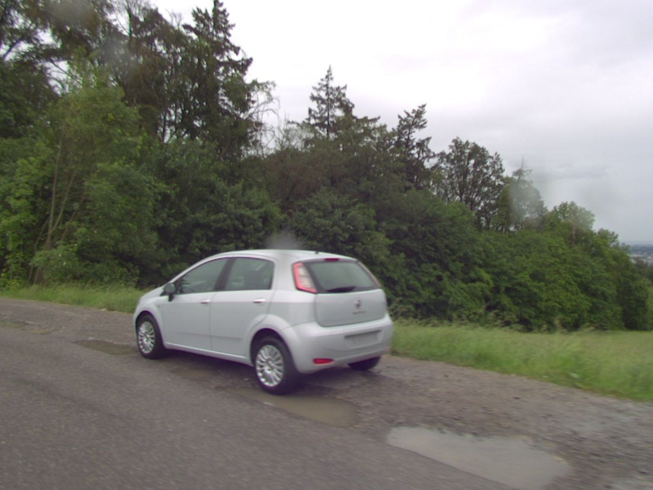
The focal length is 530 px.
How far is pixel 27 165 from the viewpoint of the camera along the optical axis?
26.4 metres

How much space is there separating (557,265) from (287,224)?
43669 mm

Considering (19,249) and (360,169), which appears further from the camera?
(360,169)

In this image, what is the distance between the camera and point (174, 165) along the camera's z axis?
32109 millimetres

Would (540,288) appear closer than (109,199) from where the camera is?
No

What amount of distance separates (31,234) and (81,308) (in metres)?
13.5

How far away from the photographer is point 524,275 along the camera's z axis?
61.6 m

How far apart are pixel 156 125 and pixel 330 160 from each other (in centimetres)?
1588

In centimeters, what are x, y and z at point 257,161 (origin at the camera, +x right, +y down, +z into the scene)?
(-659, -783, 5070)

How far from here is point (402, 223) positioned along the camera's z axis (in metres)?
51.8

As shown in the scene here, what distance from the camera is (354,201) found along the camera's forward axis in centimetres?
4542

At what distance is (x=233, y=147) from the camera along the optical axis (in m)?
47.1

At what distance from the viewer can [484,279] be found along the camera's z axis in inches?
2198

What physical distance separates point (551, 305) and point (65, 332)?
2180 inches

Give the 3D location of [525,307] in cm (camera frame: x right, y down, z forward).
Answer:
(2383, 720, 6259)

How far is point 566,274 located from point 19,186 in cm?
6952

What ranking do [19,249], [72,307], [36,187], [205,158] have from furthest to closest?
1. [205,158]
2. [36,187]
3. [19,249]
4. [72,307]

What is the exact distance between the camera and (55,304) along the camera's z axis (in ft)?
46.5

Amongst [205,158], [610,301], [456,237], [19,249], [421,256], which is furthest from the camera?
[610,301]

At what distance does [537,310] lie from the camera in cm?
6321

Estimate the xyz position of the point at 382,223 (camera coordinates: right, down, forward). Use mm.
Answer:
(5262, -1999, 49200)

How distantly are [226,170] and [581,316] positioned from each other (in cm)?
5488

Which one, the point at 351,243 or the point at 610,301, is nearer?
the point at 351,243
